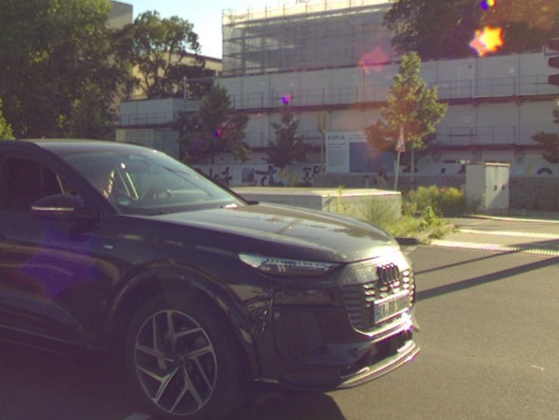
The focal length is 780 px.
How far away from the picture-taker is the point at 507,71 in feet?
165

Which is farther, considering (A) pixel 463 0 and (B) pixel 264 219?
(A) pixel 463 0

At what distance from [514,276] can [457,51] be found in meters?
50.4

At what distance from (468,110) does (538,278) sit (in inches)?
1682

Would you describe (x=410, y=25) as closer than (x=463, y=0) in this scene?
No

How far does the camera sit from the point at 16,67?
75492 mm

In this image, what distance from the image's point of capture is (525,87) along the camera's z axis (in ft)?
163

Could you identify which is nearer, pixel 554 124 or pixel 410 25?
pixel 554 124

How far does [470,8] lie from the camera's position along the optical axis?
64.4 metres

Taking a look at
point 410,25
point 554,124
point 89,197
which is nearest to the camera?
point 89,197

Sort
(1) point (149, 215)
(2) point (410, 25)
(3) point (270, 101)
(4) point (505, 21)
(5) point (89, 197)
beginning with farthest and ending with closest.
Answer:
(2) point (410, 25)
(4) point (505, 21)
(3) point (270, 101)
(5) point (89, 197)
(1) point (149, 215)

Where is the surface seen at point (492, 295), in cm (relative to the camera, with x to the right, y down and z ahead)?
(217, 85, 886)

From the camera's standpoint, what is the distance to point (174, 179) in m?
6.29

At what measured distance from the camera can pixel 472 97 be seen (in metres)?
50.0

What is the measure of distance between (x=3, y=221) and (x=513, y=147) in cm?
4811

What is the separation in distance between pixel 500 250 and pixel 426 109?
19.4 m

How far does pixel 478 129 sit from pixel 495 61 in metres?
4.11

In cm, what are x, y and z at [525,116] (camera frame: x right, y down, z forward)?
(1425, -548, 4979)

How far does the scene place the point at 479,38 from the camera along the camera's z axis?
188ft

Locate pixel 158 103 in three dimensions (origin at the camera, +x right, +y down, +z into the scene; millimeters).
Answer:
(-12063, -10247, 76233)

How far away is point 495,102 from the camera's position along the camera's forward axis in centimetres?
5068

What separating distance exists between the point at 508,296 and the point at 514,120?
4335 cm

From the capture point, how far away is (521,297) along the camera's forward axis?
877 centimetres
